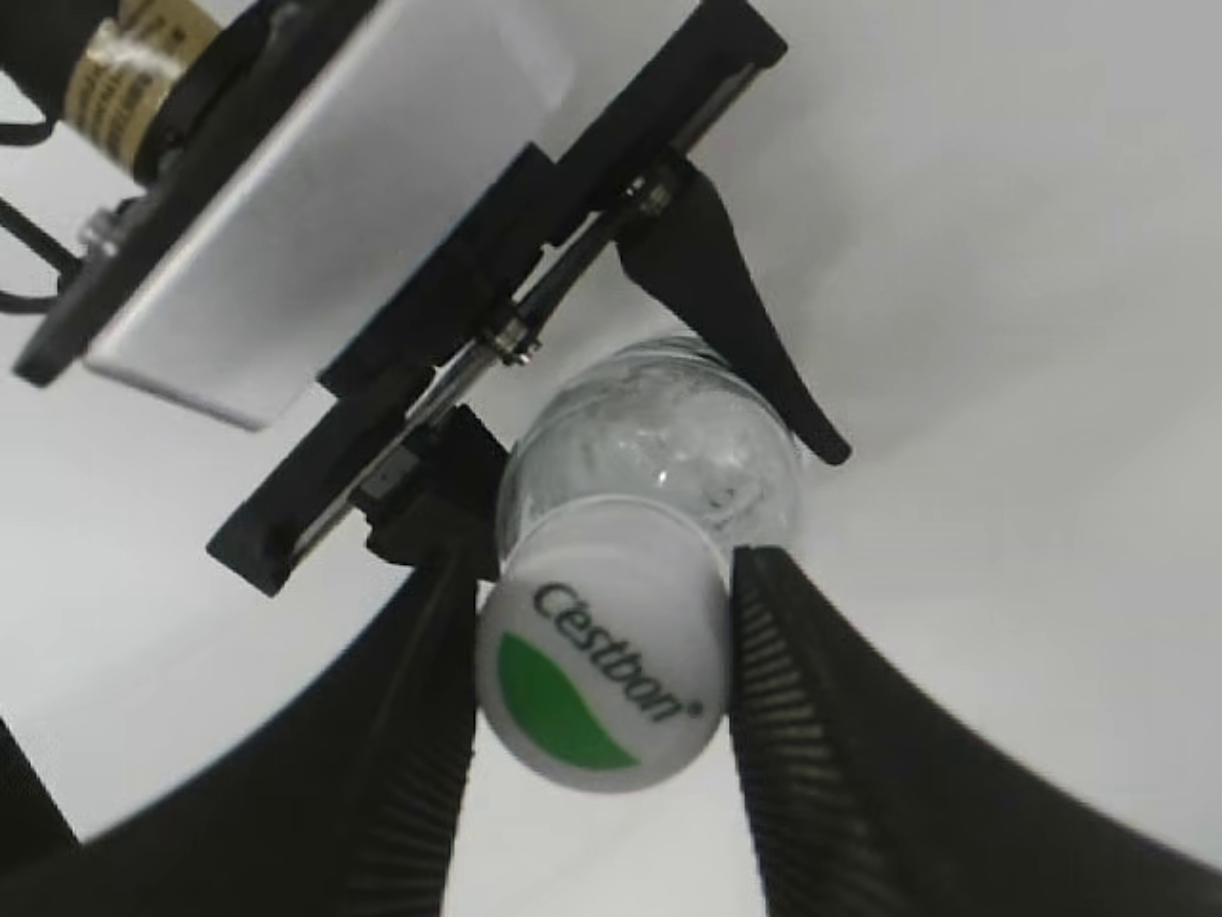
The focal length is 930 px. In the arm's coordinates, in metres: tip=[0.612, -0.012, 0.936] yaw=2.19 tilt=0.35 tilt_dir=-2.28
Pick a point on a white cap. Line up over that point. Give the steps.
White cap: pixel (602, 669)
Spot straight below the gripper: (606, 621)
Error right in the image ≈ 0.001 m
Error up in the image ≈ -0.004 m
Image right, in the arm's axes = (cos(yaw), sin(yaw)) = (cos(2.19), sin(2.19)) = (-0.580, 0.814)
Image up, in the arm's axes = (-sin(yaw), cos(yaw)) = (-0.814, -0.580)
Move = error right × image right + error up × image up = 0.001 × (-0.580, 0.814) + (-0.004) × (-0.814, -0.580) = (0.003, 0.003) m
Goal = tip + move = (0.612, -0.012) + (0.003, 0.003) = (0.615, -0.009) m
Length of the move = √(0.003² + 0.003²) = 0.004 m
Lined up before the move (within 0.02 m)? 0.004 < 0.02, so yes
